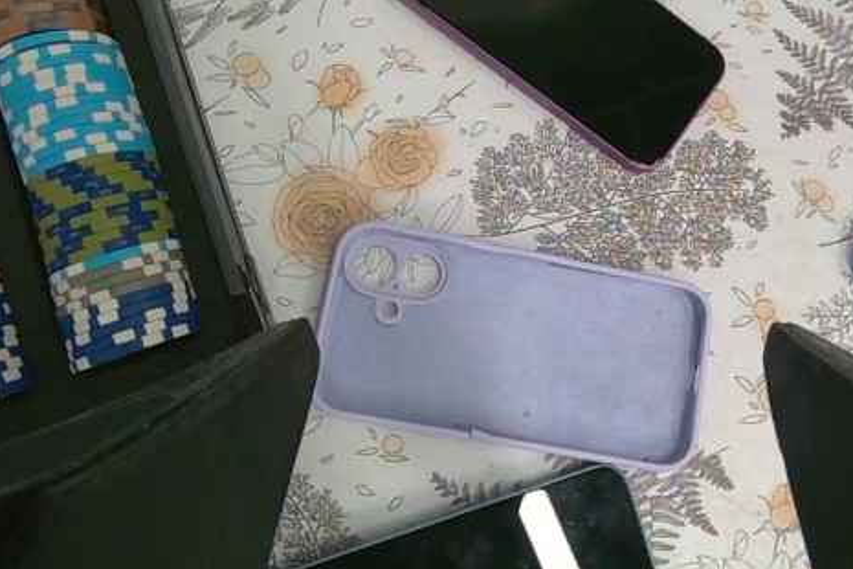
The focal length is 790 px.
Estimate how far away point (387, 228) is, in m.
0.30
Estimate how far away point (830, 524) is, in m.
0.12
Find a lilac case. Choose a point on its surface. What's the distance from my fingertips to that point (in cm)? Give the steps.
Where the fingertips would meet: at (529, 341), depth ~ 14.9 cm
Lilac case: at (534, 353), depth ~ 31.1 cm
Forward = object depth - fingertip depth = 31.1 - 14.9 = 16.2 cm
Right of the fingertips ~ 0.0 cm
Down from the fingertips ~ 2.5 cm
Straight-line distance = sqrt(forward**2 + right**2 + down**2) = sqrt(16.2**2 + 0.0**2 + 2.5**2) = 16.4 cm
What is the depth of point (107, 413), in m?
0.10
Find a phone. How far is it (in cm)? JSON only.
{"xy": [562, 22], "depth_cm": 34.2}
